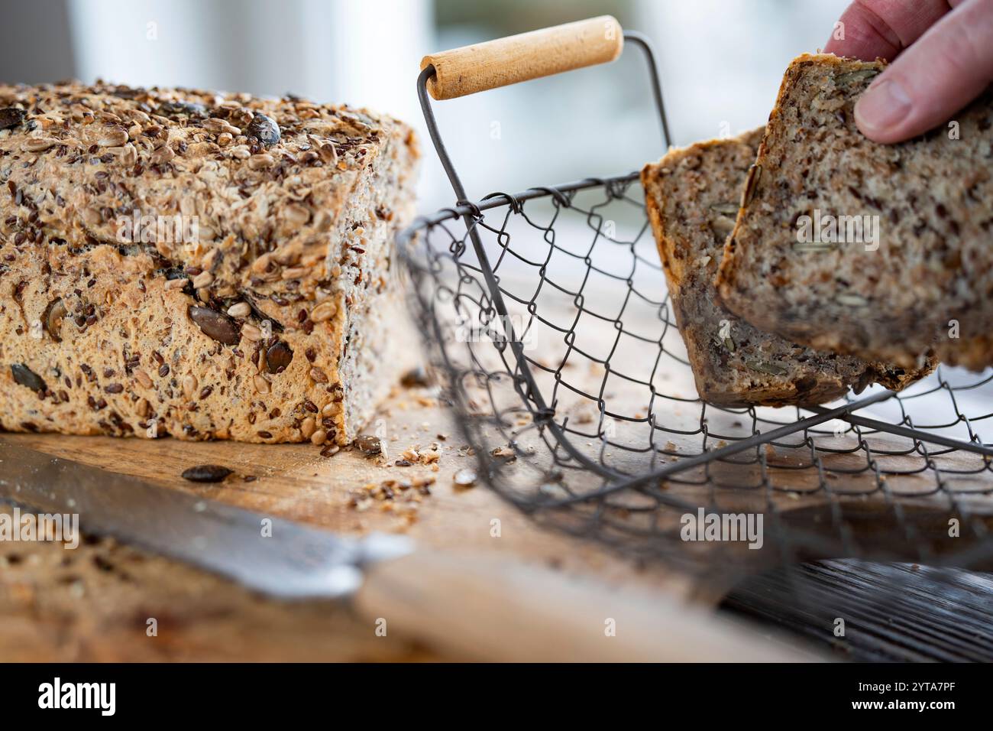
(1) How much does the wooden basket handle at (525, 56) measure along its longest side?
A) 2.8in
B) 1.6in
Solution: A)
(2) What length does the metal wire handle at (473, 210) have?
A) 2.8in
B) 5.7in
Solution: B)
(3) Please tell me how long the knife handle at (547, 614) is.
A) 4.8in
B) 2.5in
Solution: A)
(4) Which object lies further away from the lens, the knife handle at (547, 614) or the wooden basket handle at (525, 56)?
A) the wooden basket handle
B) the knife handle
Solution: A)
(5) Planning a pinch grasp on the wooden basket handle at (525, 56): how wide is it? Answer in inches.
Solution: 0.6in
